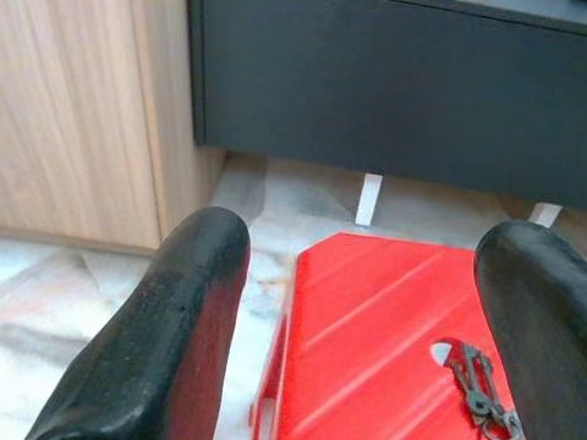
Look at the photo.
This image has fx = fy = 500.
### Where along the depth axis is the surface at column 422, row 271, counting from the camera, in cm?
46.8 cm

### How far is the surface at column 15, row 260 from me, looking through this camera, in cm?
99.7 cm

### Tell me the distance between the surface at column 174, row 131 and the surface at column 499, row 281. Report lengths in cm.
80.4 cm

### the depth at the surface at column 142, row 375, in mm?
59 mm

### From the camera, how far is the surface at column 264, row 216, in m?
1.179 m

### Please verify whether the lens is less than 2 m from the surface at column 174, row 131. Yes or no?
yes

